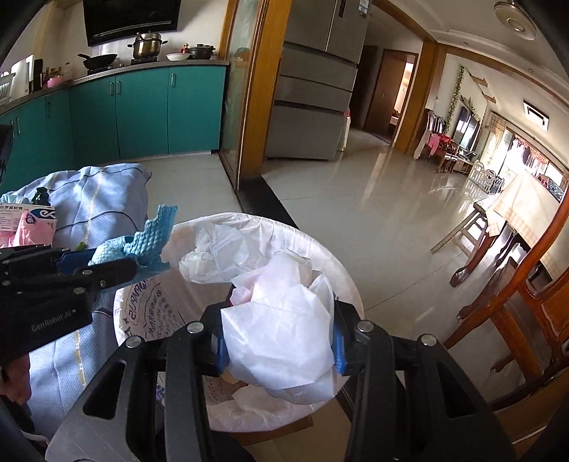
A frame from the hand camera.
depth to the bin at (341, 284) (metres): 0.3
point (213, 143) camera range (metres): 1.6
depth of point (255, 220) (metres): 0.3
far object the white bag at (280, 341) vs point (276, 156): point (276, 156)
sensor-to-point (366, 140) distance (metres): 3.3
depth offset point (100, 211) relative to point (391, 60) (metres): -2.8
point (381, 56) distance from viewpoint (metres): 3.0
